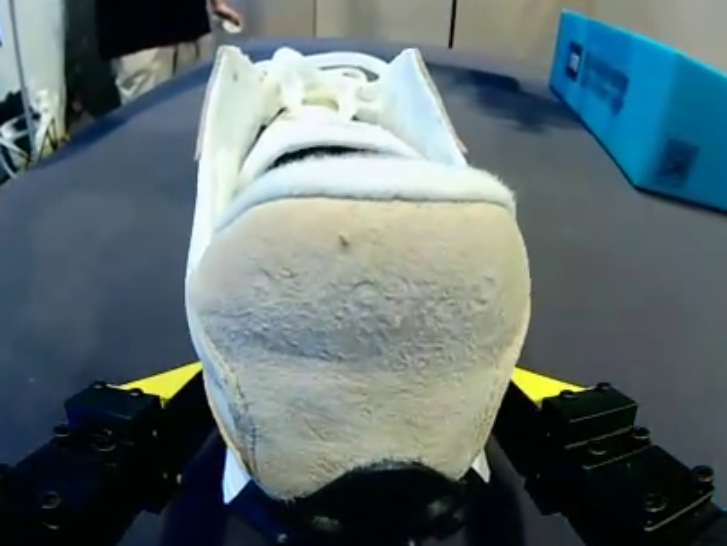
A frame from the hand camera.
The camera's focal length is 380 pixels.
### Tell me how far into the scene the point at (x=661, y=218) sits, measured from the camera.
0.260 m

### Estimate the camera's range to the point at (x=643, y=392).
0.145 m

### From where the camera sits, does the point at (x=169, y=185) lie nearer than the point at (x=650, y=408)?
no

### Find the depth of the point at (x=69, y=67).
1.897 m

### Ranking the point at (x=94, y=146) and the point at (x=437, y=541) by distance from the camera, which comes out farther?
the point at (x=94, y=146)

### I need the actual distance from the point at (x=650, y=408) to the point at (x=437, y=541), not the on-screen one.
0.121 m

